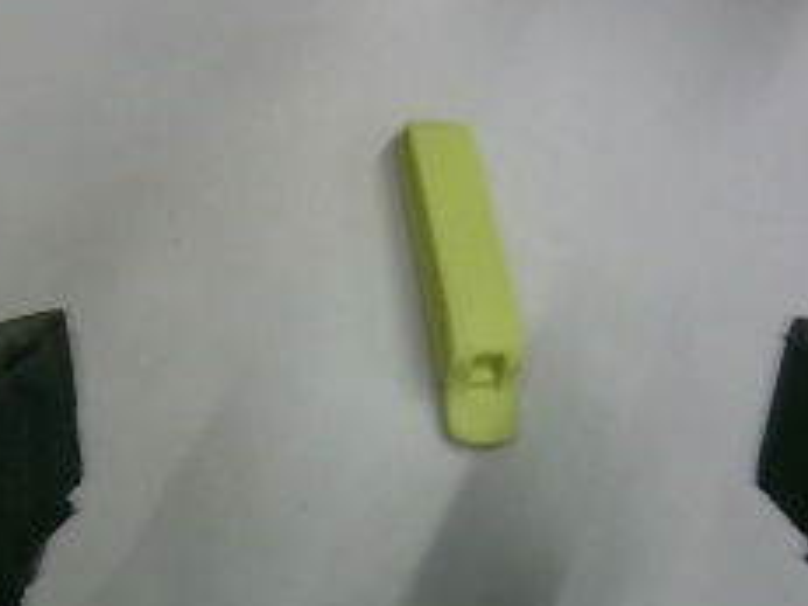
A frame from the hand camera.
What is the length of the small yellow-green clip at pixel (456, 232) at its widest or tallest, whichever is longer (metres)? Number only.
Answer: 0.063
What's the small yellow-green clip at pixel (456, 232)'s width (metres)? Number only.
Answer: 0.015
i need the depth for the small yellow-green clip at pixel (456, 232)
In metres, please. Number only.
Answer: 0.138
